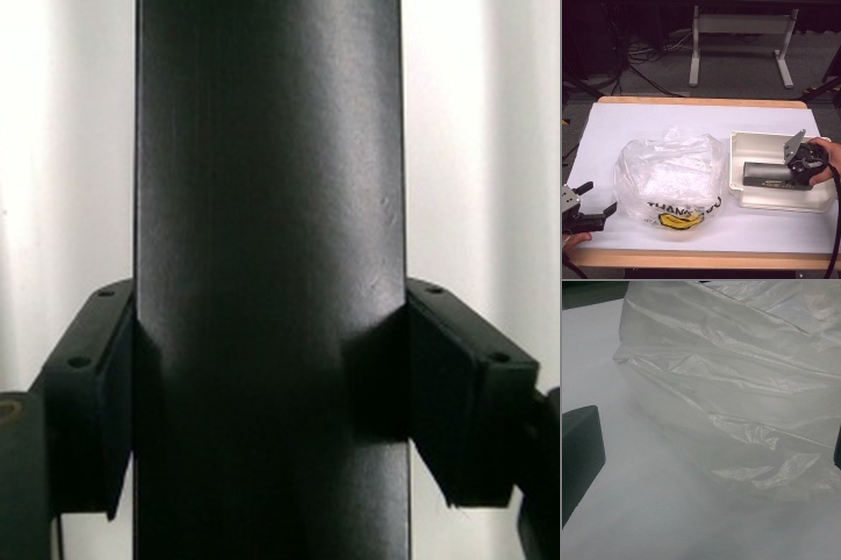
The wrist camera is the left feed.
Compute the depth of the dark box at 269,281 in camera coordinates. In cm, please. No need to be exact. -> 8 cm
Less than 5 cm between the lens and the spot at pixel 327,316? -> nope
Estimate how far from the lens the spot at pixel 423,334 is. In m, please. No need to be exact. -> 0.08 m
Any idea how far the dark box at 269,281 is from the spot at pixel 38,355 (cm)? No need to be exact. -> 10 cm
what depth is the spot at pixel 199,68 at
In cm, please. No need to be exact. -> 8 cm
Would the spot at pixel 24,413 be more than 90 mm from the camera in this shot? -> nope
